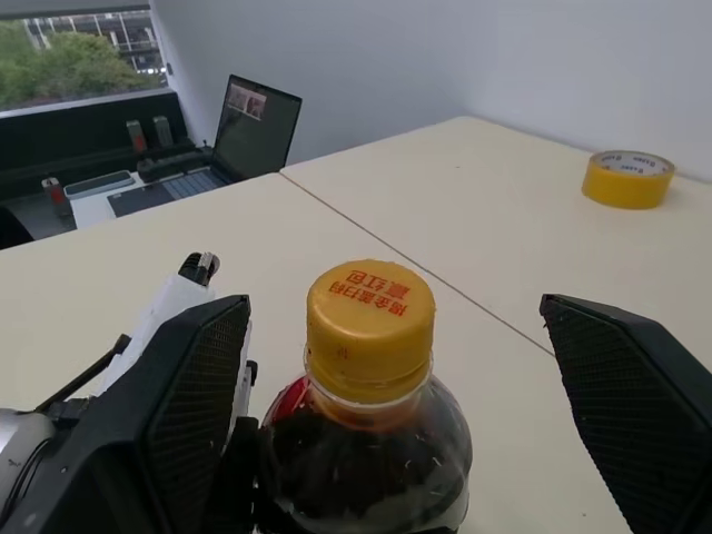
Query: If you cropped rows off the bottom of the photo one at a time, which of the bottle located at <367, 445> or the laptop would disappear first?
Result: the bottle
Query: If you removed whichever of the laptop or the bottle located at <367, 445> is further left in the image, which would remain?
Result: the bottle
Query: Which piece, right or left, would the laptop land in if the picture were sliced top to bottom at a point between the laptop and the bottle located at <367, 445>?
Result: left
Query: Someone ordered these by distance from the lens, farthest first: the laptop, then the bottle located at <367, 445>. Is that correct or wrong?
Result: correct
